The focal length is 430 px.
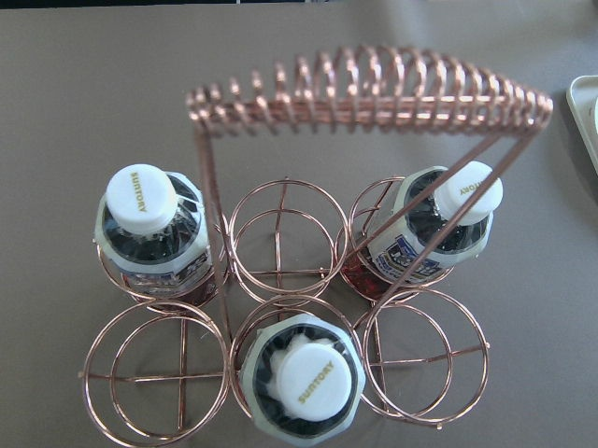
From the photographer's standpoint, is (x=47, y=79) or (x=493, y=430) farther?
(x=47, y=79)

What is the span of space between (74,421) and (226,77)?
36.8 centimetres

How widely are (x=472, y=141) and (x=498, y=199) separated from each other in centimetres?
29.7

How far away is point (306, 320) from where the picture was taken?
0.736 ft

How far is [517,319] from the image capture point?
425 mm

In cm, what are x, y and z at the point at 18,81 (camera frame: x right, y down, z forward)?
(-29.5, -15.2, 45.4)

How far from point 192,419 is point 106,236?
204 mm

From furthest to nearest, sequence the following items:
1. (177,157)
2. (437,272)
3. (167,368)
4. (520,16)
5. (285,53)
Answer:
(520,16) → (285,53) → (177,157) → (167,368) → (437,272)

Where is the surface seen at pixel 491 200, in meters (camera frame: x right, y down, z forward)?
(0.099, -0.014, 0.225)

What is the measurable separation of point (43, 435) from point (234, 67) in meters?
0.400

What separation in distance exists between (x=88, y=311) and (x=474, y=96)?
37.4 cm

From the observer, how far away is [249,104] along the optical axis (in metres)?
0.103

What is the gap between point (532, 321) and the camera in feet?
1.396

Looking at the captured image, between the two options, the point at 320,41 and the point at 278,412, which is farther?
the point at 320,41

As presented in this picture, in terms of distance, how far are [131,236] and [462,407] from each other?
0.326 m

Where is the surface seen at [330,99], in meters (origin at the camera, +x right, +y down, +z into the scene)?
(0.007, -0.030, 0.102)

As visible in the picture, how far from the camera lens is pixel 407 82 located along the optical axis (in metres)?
0.345

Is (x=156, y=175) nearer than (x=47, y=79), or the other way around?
(x=156, y=175)

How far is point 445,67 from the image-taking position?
106 millimetres

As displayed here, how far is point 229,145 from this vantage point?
0.457m

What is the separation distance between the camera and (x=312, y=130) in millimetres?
468

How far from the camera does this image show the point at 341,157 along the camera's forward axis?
18.42 inches

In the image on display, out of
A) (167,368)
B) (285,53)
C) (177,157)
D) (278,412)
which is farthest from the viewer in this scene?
(285,53)
